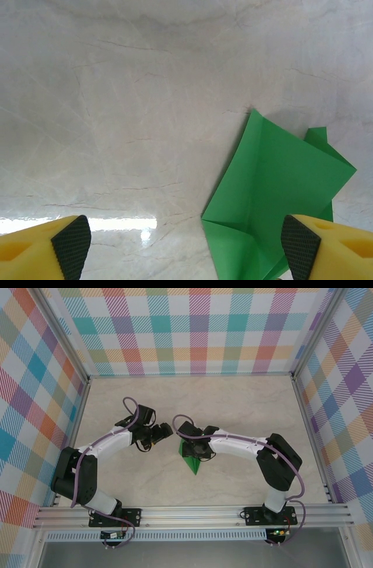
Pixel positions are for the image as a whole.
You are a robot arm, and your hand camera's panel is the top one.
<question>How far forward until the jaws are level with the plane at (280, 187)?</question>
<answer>About 8 centimeters, forward only.</answer>
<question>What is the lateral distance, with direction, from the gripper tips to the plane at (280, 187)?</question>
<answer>8 centimeters right to line up with the plane at (280, 187).</answer>
